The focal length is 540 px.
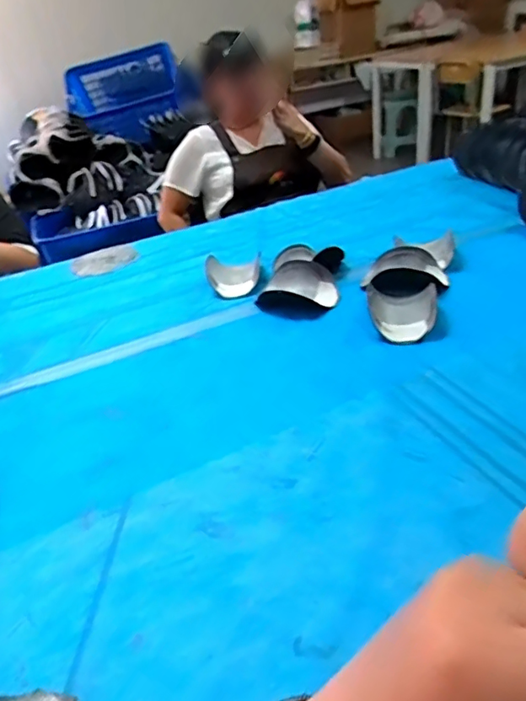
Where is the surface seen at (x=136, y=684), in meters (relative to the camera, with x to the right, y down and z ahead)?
(-0.097, 0.256, 0.414)

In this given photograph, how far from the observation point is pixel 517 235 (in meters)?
1.06

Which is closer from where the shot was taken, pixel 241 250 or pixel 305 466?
pixel 305 466

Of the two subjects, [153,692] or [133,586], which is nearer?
[153,692]

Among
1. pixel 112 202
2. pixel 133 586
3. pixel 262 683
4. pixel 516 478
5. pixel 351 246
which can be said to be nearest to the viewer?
pixel 262 683

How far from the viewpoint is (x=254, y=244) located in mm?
1123

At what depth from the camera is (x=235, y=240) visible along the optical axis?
1180 mm

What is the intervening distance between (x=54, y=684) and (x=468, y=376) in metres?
0.56

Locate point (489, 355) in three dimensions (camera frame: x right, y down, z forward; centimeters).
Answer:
(30.4, 0.7, 72.7)

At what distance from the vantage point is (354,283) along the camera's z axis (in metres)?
0.98

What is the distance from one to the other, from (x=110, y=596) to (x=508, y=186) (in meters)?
1.25

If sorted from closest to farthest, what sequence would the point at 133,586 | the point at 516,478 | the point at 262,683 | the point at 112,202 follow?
the point at 262,683, the point at 133,586, the point at 516,478, the point at 112,202

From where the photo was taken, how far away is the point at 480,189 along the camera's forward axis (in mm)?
1363

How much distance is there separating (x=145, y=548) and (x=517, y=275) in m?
0.72

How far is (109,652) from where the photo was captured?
43.8 centimetres

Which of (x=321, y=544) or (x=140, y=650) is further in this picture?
(x=321, y=544)

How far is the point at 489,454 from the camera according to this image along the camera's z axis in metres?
0.57

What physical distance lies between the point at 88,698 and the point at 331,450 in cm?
32.9

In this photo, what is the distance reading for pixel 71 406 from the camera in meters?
0.75

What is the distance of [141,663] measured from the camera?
42.8 centimetres

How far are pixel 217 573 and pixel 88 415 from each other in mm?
327

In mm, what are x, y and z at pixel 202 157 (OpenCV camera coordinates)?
(-187, -601, 1680)

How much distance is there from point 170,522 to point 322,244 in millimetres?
760
